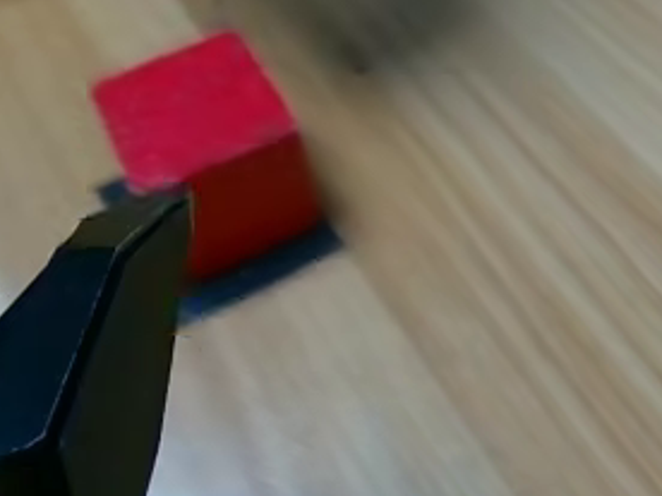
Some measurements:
What's nearer the camera in this picture, the surface at (205, 439) or the surface at (39, 51)? -> surface at (205, 439)
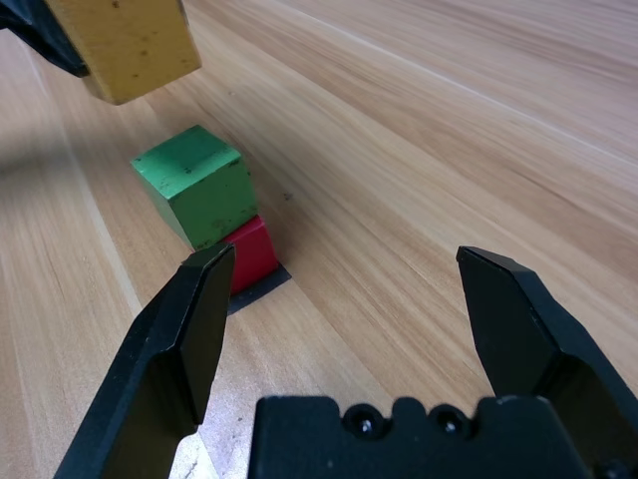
What's nearer the camera in this picture, the surface at (125, 234) or the surface at (190, 202)? -> surface at (190, 202)
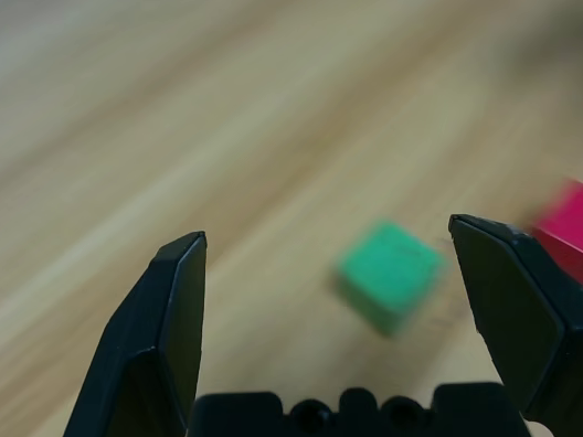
What's nearer the camera in this picture, the surface at (566, 317) or the surface at (113, 213)? -> surface at (566, 317)
